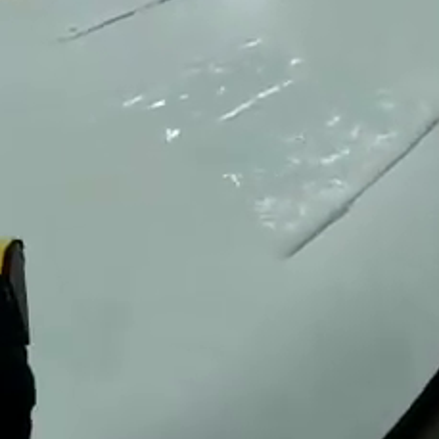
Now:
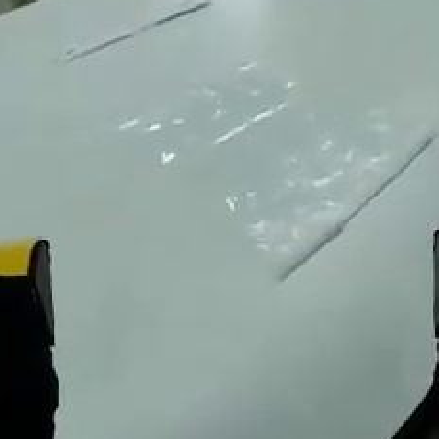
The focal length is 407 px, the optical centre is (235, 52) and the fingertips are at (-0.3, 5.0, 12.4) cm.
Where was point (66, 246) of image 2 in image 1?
[65, 227]
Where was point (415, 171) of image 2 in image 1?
[422, 150]
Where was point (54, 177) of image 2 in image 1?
[55, 156]
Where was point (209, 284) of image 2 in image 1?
[213, 263]
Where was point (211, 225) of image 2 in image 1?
[214, 203]
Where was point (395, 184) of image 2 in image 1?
[403, 163]
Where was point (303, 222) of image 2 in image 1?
[310, 199]
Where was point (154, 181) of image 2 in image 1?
[156, 158]
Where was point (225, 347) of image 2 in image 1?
[229, 329]
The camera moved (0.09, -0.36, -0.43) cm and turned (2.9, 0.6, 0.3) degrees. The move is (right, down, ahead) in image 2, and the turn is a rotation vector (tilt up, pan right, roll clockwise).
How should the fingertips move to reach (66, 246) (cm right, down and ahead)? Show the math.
Same point in image 1: (65, 227)
Lens distortion: too large to triangulate
Depth by eye ≈ 24.3 cm
Right of the camera ≈ -11.8 cm
Down from the camera ≈ 13.5 cm
From the fingertips = (right, down, depth) - fingertips = (-11.8, 13.5, 24.3) - (-0.3, 5.0, 12.4) = (-11.5, 8.5, 11.9) cm
Would closing now pinch that exact spot? no
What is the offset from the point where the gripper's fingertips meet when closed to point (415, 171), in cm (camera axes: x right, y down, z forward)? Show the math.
Same point in image 1: (422, 150)
Lens distortion: too large to triangulate
Depth by eye ≈ 26.3 cm
Right of the camera ≈ 12.9 cm
Down from the camera ≈ 8.5 cm
From the fingertips = (right, down, depth) - fingertips = (12.9, 8.5, 26.3) - (-0.3, 5.0, 12.4) = (13.2, 3.5, 13.9) cm
Would closing now pinch that exact spot? no
